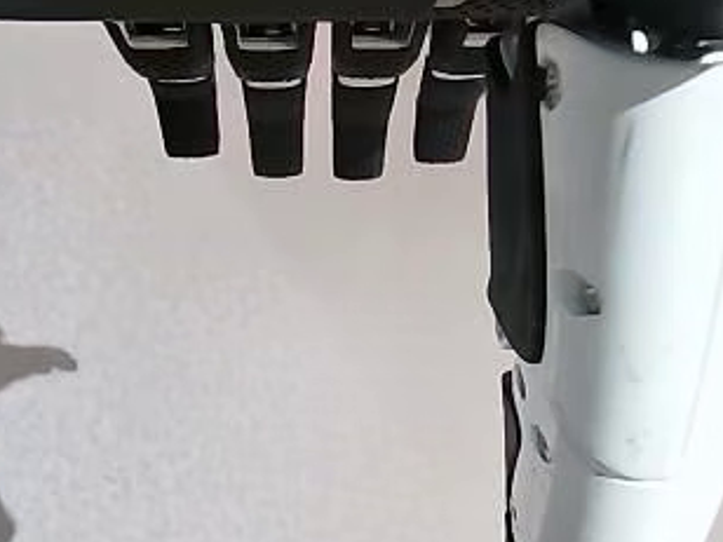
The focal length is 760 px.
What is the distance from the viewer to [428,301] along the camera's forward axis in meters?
0.940

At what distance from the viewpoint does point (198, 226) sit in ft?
2.531

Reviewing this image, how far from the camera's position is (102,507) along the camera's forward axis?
613mm

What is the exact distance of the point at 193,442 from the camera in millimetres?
684

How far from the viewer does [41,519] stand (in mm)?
581

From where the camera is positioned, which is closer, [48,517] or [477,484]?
[48,517]

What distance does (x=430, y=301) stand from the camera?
94.3 centimetres

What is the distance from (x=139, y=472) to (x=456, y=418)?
1.262 ft

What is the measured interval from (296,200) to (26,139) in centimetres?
30.1

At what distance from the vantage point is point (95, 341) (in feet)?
2.163

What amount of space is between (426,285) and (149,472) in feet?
1.391

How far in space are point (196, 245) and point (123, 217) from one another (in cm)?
7.8

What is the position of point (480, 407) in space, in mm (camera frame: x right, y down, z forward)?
(139, 160, 923)

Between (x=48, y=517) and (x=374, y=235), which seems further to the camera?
(x=374, y=235)

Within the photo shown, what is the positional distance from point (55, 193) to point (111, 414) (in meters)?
0.205

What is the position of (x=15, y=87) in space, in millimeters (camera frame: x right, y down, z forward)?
(-322, -170, 690)

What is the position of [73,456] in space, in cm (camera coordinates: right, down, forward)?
(-23.0, 14.8, 61.4)

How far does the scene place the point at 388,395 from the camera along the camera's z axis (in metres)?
0.845

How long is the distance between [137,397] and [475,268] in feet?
1.654

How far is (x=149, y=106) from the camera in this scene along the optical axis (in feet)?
2.565
